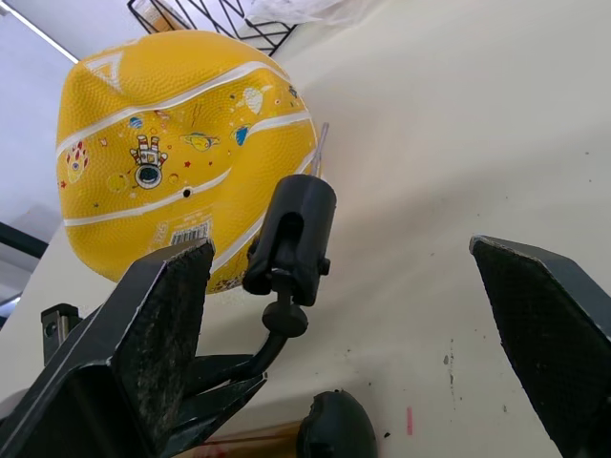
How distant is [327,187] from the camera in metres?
0.114

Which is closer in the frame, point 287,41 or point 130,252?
point 130,252

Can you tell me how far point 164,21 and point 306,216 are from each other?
609mm

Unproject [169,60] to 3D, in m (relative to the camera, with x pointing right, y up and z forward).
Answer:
(-0.078, 0.094, 0.212)

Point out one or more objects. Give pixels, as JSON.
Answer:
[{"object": "needle", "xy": [318, 151]}]

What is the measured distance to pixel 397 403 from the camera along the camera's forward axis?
0.171m

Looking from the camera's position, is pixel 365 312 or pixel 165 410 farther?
pixel 365 312

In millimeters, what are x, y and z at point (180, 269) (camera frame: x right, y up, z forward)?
(-27, -9, 80)

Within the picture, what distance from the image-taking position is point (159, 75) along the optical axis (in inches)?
8.44

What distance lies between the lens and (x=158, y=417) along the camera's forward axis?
0.218 feet

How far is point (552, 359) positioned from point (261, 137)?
167mm

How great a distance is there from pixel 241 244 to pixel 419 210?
104 mm

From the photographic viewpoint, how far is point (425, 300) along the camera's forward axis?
188mm

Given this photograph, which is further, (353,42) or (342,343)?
(353,42)

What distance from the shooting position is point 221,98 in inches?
8.30

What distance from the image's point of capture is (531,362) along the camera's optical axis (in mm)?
78

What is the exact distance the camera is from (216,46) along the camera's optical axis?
207mm
